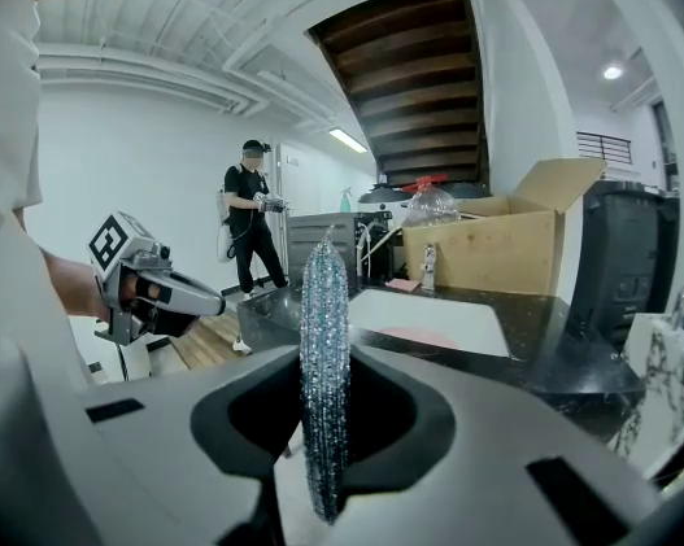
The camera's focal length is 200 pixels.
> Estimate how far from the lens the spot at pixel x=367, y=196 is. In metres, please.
1.69 m
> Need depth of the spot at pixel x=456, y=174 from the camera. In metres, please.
2.14 m
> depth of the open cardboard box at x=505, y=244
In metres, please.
0.56 m
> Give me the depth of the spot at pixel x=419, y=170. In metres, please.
2.28 m
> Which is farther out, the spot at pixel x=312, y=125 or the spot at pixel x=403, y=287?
the spot at pixel x=312, y=125
